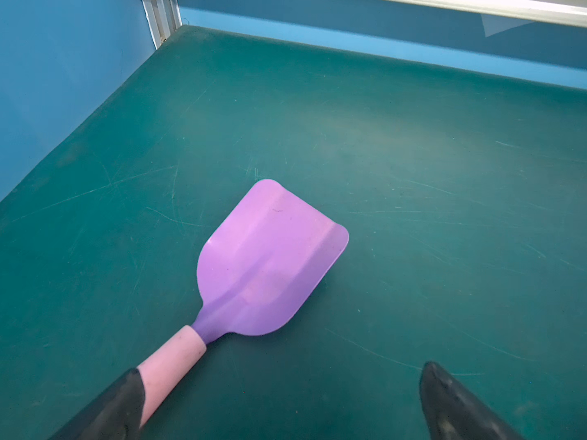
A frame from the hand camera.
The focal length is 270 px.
distance from camera to the purple scoop at (x=266, y=258)? Answer in m. -> Around 0.164m.
How far left or right of the fingertips is the purple scoop at (x=266, y=258)? Answer in m. -> Should be 0.006m to the left.
